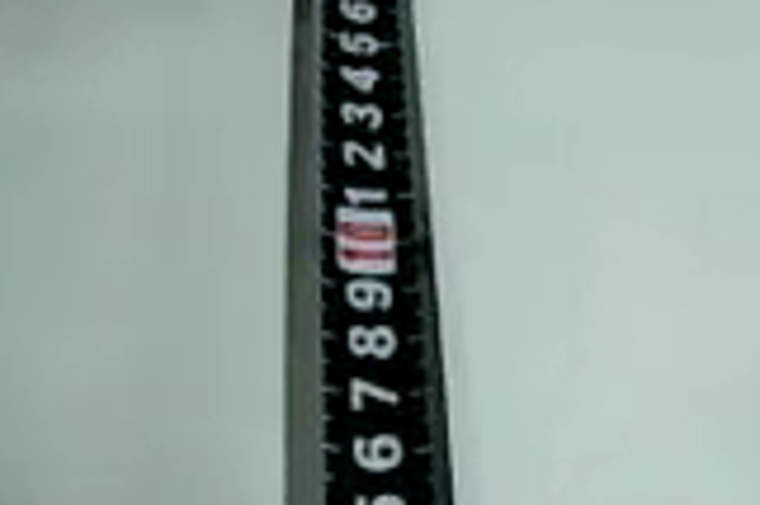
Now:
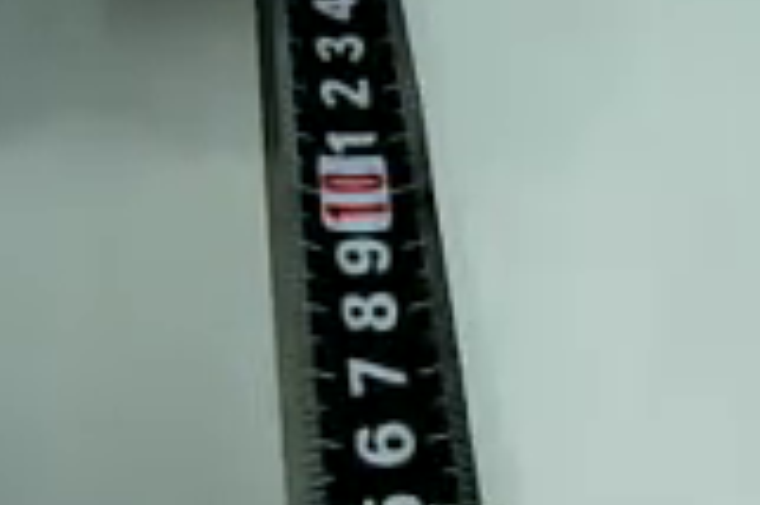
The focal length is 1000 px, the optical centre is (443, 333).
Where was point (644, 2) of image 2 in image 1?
out of view
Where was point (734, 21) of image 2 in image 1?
out of view
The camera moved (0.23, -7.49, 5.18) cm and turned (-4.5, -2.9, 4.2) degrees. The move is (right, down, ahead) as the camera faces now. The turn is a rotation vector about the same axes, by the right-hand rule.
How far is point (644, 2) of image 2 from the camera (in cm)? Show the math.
Match in image 1: out of view, so can't triangulate
Estimated depth ≈ 18.1 cm
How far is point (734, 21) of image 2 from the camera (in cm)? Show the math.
Match in image 1: out of view, so can't triangulate
Estimated depth ≈ 17.9 cm
